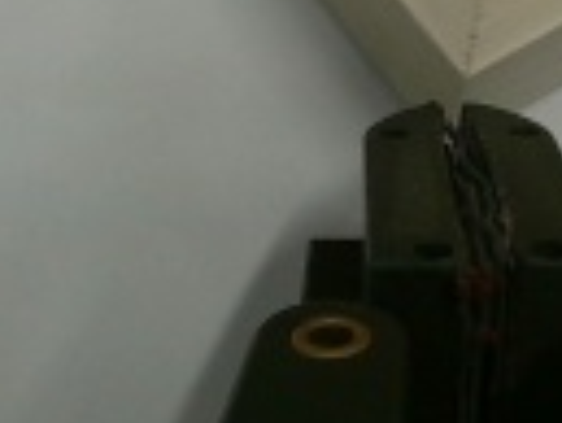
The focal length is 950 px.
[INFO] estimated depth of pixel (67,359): 14.0 cm
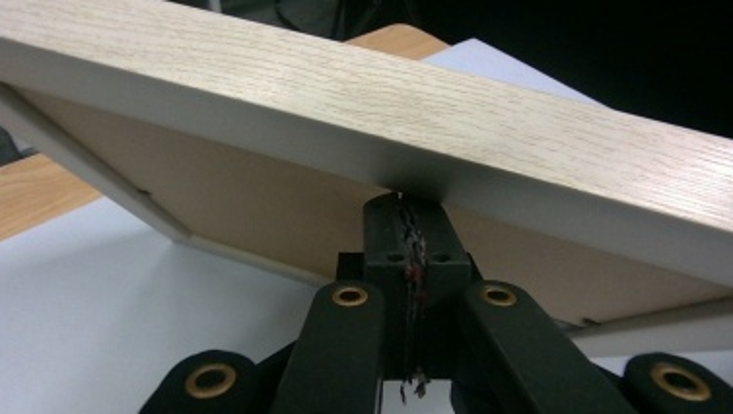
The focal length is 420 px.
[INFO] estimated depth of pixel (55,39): 10.3 cm
